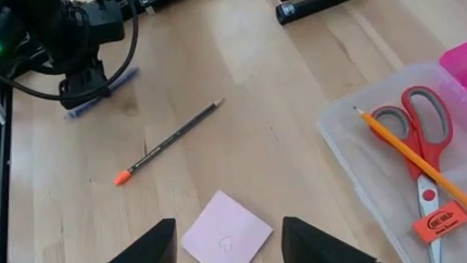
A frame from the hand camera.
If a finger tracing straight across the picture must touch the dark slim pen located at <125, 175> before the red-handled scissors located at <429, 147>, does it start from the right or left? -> left
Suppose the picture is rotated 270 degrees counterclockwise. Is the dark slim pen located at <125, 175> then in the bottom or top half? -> top
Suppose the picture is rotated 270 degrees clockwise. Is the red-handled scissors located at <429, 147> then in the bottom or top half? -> top
